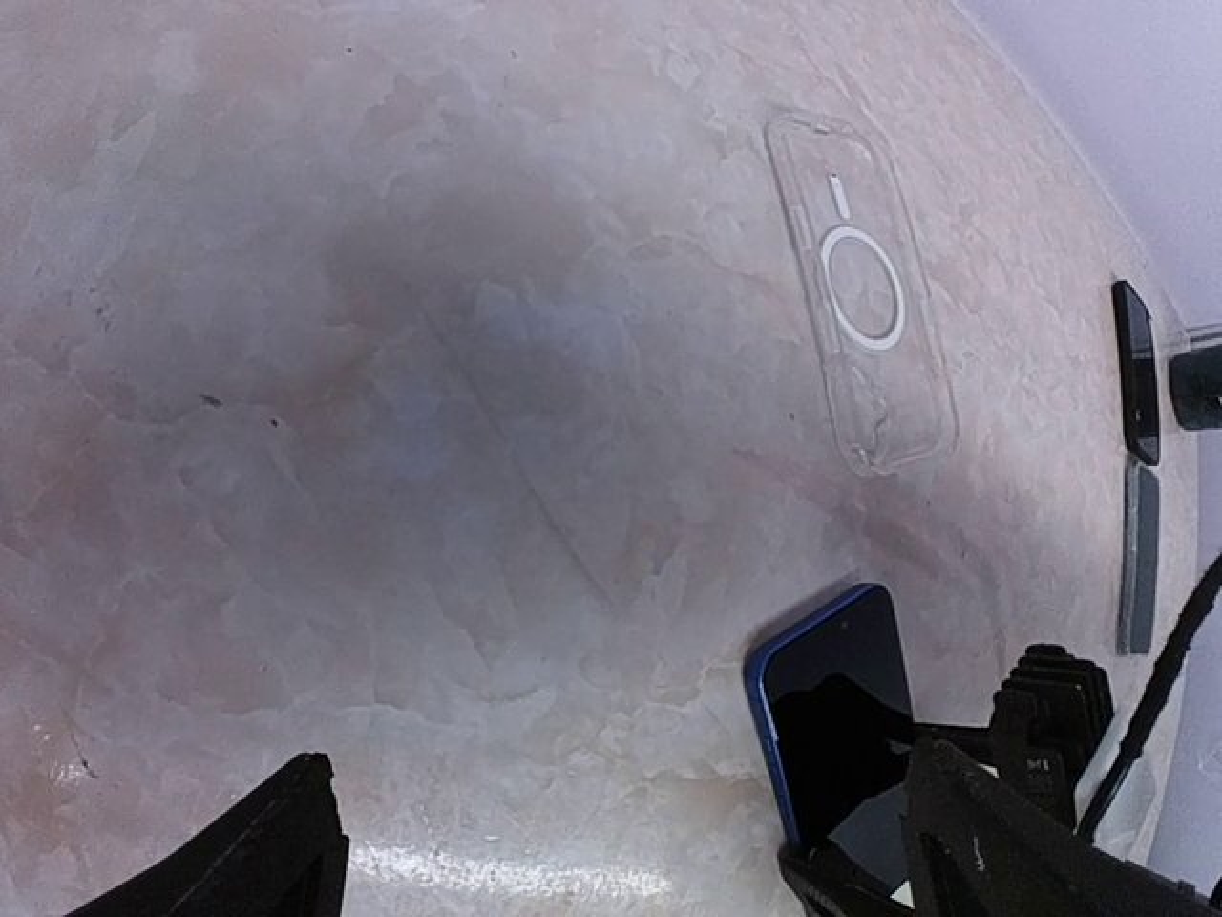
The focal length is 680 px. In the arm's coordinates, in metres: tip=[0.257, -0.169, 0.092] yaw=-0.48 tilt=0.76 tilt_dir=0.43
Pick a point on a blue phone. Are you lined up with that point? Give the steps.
Blue phone: at (829, 698)
Where the gripper would land if it went straight down: (455, 689)
Error right in the picture: about 0.134 m
Error up in the picture: about -0.022 m
Picture right, in the arm's axes = (cos(yaw), sin(yaw)) = (cos(-0.48), sin(-0.48)) = (0.887, -0.462)
Picture up, in the arm's axes = (-sin(yaw), cos(yaw)) = (0.462, 0.887)
Move = error right * picture right + error up * picture up = 0.134 * (0.887, -0.462) + (-0.022) * (0.462, 0.887) = (0.109, -0.081) m
Target = tip + move = (0.257, -0.169) + (0.109, -0.081) = (0.366, -0.250) m
Distance to move = sqrt(0.109^2 + (-0.081)^2) = 0.136 m
Lined up (within 0.02 m)? 0.136 >= 0.02, so no
